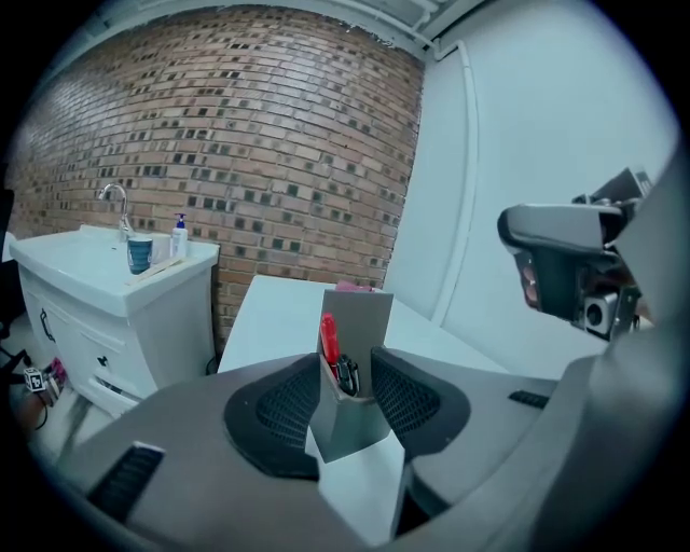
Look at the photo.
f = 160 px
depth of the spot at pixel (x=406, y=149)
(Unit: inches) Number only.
29.3
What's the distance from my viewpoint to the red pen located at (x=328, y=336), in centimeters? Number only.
13.1
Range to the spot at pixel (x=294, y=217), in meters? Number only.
0.670
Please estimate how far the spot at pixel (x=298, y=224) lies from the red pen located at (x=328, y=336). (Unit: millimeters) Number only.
647
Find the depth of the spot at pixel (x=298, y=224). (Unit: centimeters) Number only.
68.3
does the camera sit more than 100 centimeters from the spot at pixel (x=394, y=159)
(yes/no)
No.
